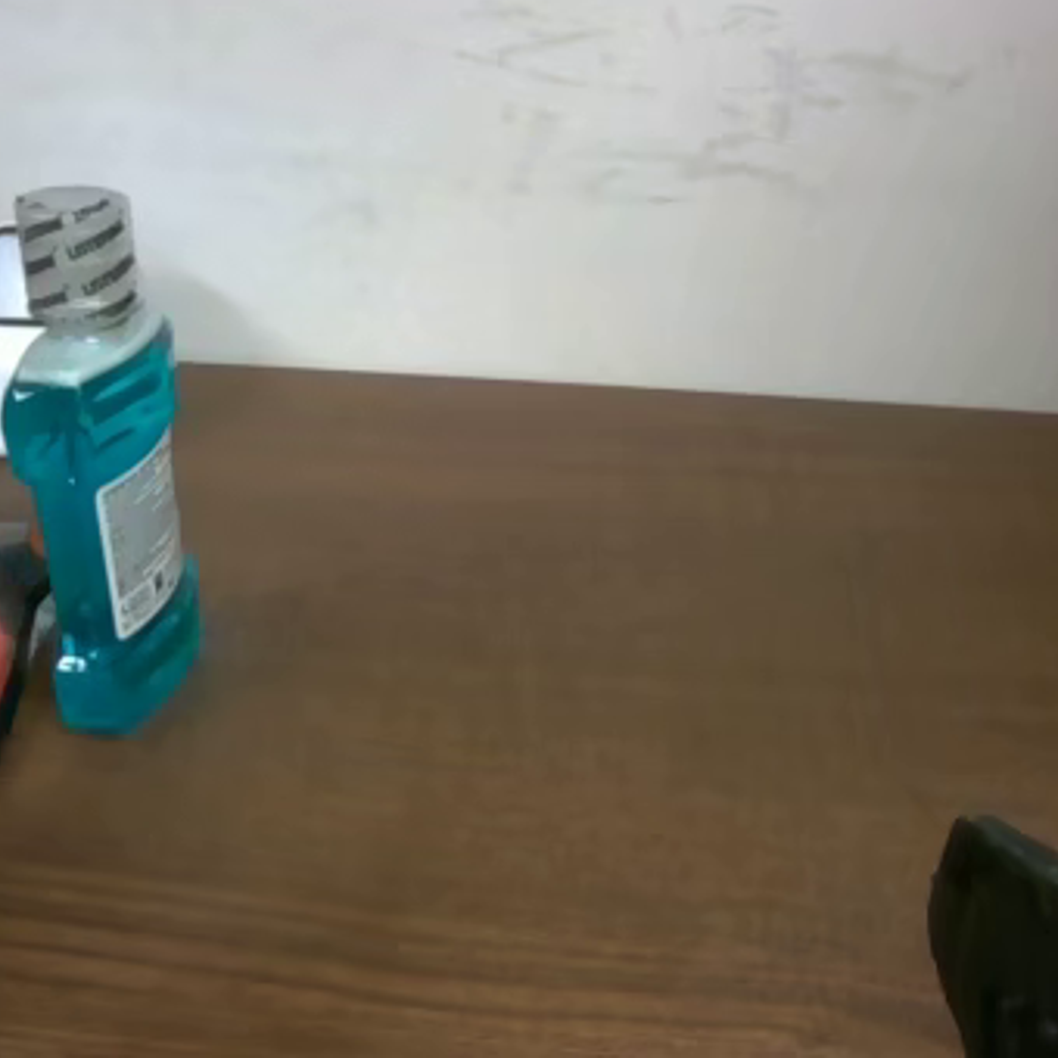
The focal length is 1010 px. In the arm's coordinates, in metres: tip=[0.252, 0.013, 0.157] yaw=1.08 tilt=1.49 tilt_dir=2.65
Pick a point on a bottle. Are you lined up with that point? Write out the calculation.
Bottle: at (91, 393)
Where the gripper would land if it went straight down: below the image
Error right in the image ≈ -0.100 m
Error up in the image ≈ 0.197 m
Image right, in the arm's axes = (cos(yaw), sin(yaw)) = (cos(1.08), sin(1.08)) = (0.471, 0.882)
Image up, in the arm's axes = (-sin(yaw), cos(yaw)) = (-0.882, 0.471)
Move = error right · image right + error up · image up = -0.100 · (0.471, 0.882) + 0.197 · (-0.882, 0.471) = (-0.221, 0.005) m
New position = tip + move = (0.252, 0.013) + (-0.221, 0.005) = (0.031, 0.018) m
Length of the move = √((-0.221)² + 0.005²) = 0.221 m
Lined up (within 0.02 m)? 0.221 ≥ 0.02, so no
